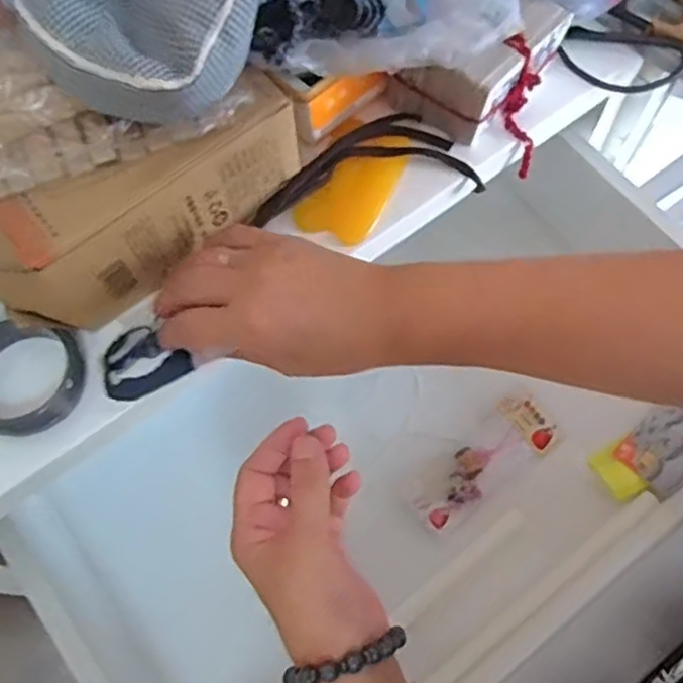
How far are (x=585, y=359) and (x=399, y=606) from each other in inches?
9.64

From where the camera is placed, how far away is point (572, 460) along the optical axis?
21.14 inches

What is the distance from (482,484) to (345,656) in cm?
24.9

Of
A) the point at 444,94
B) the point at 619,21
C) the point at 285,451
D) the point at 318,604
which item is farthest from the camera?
the point at 619,21

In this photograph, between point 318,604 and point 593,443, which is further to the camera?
point 593,443

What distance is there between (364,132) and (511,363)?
19.5cm

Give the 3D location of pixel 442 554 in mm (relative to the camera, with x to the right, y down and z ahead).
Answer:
(77, 163, 506)

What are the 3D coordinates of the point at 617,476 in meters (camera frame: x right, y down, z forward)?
(0.221, 0.108, 0.528)

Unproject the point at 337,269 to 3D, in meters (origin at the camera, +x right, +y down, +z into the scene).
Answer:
(-0.002, -0.037, 0.361)

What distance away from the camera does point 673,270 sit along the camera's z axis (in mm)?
305

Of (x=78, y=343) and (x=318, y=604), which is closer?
(x=318, y=604)

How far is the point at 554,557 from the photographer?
0.511 metres

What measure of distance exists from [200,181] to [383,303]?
0.126 metres

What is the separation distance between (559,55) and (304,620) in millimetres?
410

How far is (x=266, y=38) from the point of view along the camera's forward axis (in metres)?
0.364

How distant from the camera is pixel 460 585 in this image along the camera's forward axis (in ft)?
1.627

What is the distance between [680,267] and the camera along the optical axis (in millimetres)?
305

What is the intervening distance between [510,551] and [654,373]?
0.241m

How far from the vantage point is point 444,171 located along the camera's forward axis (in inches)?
17.98

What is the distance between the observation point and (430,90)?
17.27 inches

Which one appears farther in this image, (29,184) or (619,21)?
(619,21)

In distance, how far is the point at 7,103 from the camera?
353 mm

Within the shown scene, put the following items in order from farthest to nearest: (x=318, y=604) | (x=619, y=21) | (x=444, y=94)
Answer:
(x=619, y=21) → (x=444, y=94) → (x=318, y=604)
